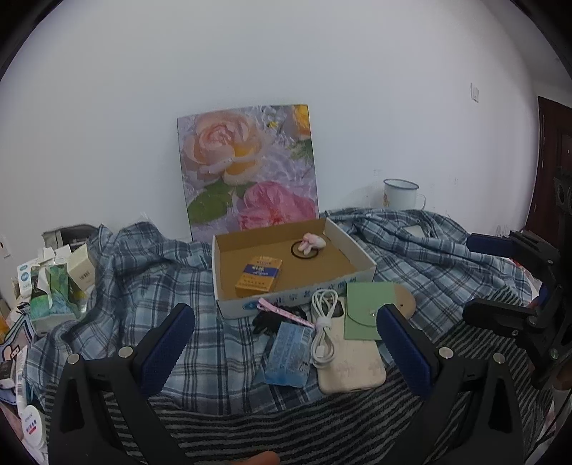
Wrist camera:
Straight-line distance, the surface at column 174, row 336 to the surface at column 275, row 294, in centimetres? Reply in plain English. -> Roughly 20.6 centimeters in a straight line.
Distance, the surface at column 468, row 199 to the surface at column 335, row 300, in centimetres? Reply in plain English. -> Somewhere around 109.0 centimeters.
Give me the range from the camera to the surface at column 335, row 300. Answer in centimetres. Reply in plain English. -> It's roughly 27.1 centimeters from the lens.
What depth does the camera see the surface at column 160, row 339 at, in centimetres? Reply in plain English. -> That's 7.0 centimeters.
